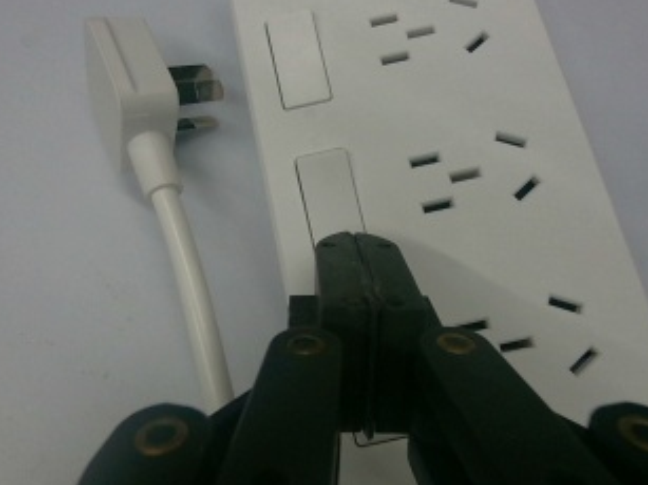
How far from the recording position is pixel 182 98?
132 millimetres

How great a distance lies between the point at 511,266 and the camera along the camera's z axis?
111 millimetres

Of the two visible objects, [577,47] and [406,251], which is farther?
[577,47]

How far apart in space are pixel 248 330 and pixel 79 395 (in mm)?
54

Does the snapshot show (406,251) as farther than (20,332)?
No

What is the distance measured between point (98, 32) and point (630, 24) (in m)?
0.163

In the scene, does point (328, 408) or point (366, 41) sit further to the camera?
point (366, 41)

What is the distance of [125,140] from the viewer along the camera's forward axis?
0.399ft

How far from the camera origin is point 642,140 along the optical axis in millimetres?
143

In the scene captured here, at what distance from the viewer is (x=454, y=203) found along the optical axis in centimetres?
11.5

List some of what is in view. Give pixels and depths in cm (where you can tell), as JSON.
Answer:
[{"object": "white power strip", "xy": [456, 171], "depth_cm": 11.7}, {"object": "white cord", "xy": [193, 298]}]

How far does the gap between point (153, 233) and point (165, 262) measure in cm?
1.1

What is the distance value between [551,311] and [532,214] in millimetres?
24

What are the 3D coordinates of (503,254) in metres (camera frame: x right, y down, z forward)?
(0.043, 0.003, 0.112)

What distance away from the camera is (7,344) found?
0.138m

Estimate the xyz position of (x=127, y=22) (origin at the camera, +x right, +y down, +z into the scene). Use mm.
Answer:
(-54, -61, 124)

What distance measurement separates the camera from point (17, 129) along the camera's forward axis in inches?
6.09

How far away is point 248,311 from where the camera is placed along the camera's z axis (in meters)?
0.137
